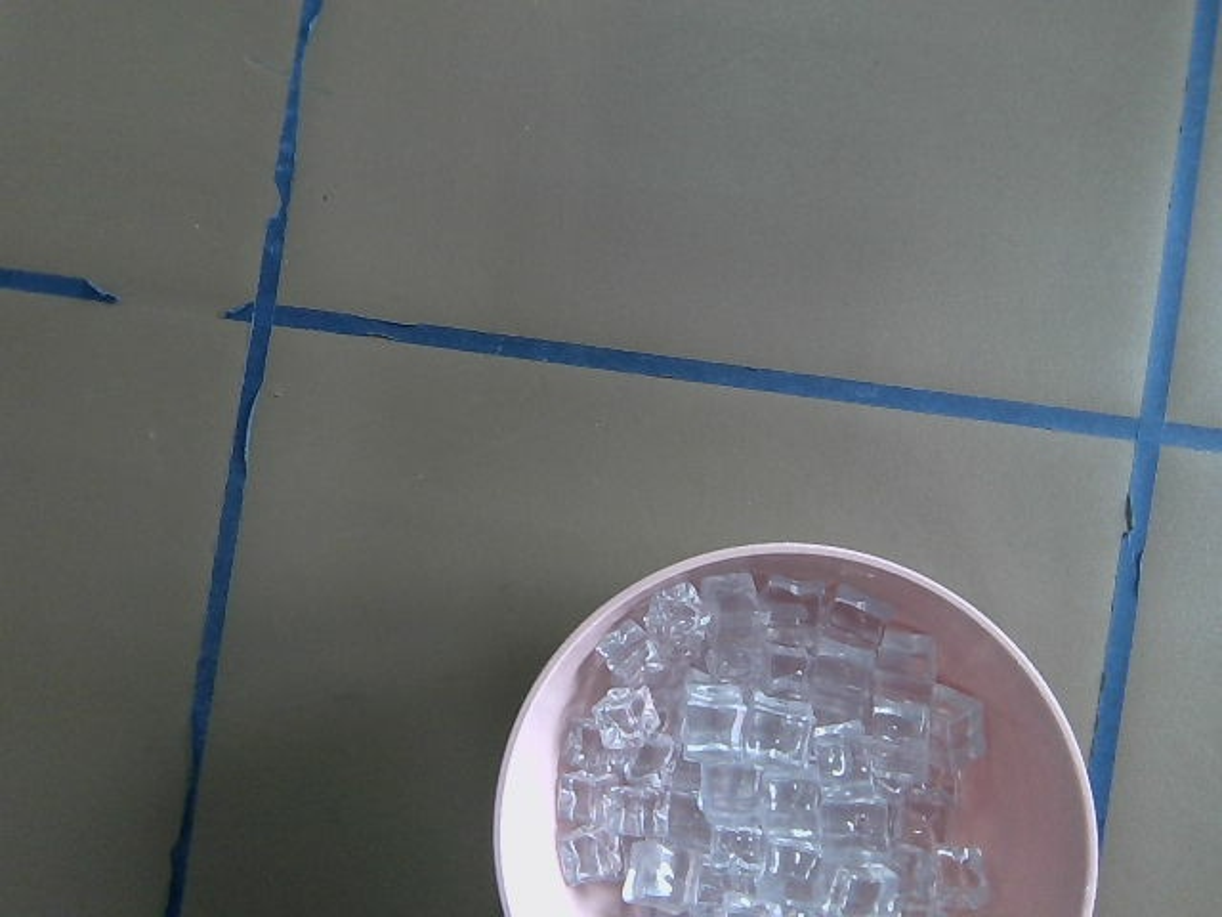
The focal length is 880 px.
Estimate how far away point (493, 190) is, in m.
0.410
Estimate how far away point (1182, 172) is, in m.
0.382
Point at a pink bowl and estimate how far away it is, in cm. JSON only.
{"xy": [1028, 810], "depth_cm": 32.1}
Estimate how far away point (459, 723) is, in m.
0.407
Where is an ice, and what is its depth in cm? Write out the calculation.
Pixel: (659, 879)
Edges: (626, 870), (695, 883)
Apparent size = sqrt((695 - 626)^2 + (883 - 870)^2) = 70 px
Real size ≈ 2.7 cm
Depth = focal length * real size / apparent size = 880 * 2.7 / 70 = 33.9 cm
